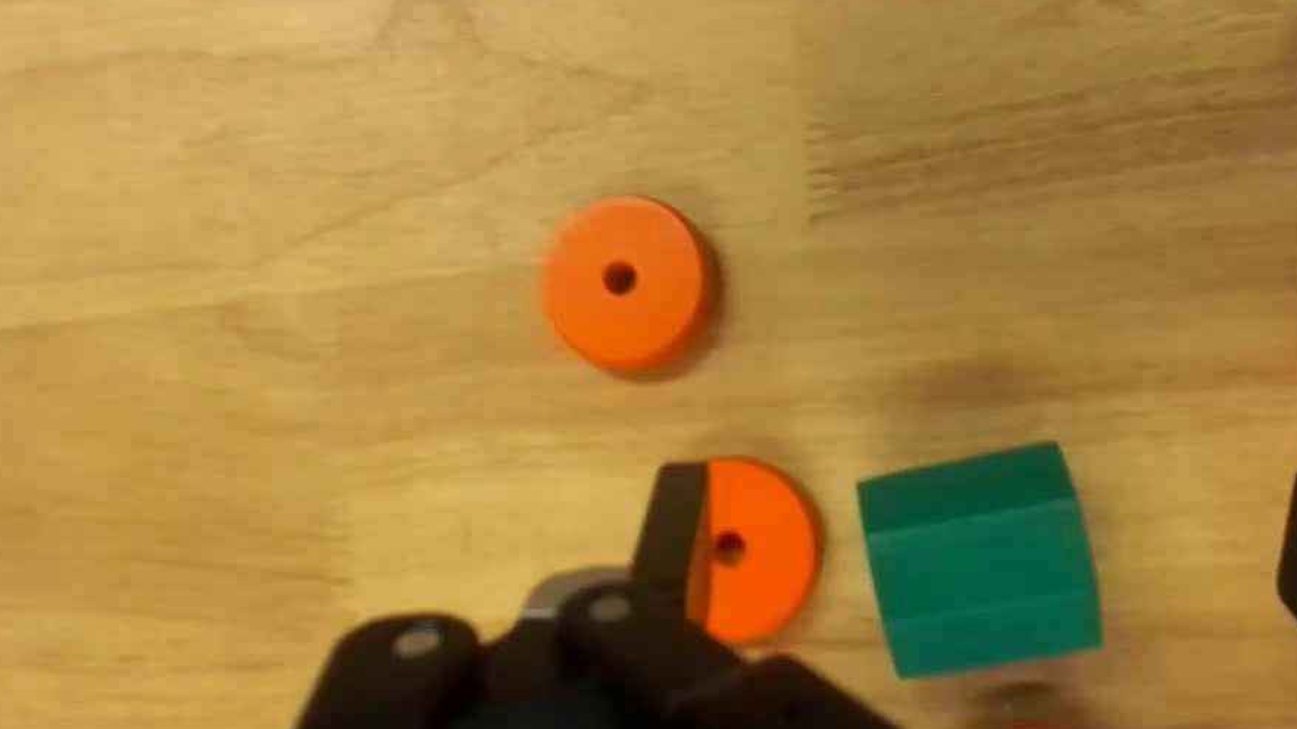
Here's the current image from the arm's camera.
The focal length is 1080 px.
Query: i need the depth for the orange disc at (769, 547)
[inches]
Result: Roughly 8.5 inches.
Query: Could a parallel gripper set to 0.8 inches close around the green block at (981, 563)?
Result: No.
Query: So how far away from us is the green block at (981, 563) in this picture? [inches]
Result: It's roughly 7.3 inches from the lens.
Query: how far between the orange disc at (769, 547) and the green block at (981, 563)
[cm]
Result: My estimate is 4.7 centimetres.
